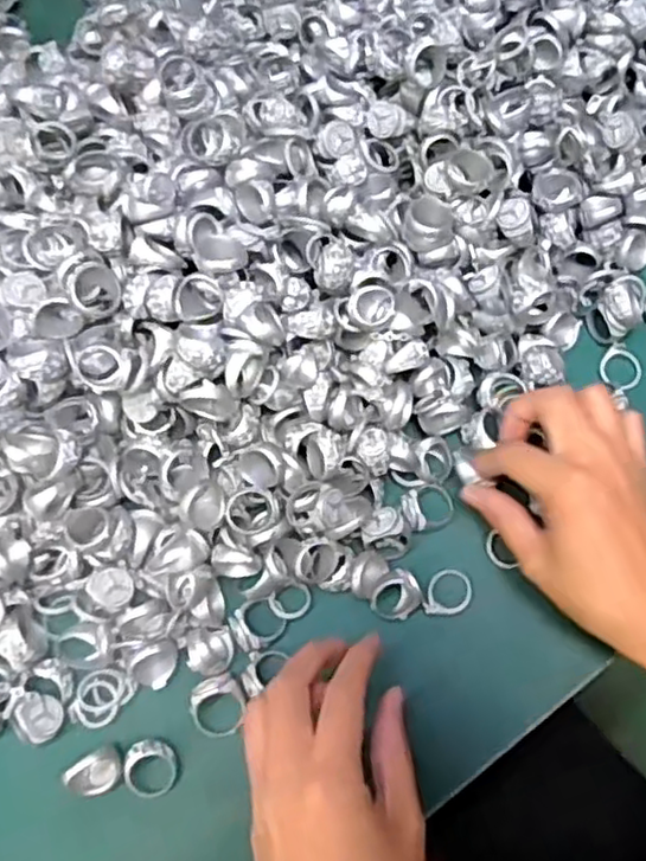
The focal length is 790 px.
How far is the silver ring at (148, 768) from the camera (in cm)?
37.7
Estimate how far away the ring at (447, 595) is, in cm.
40.5
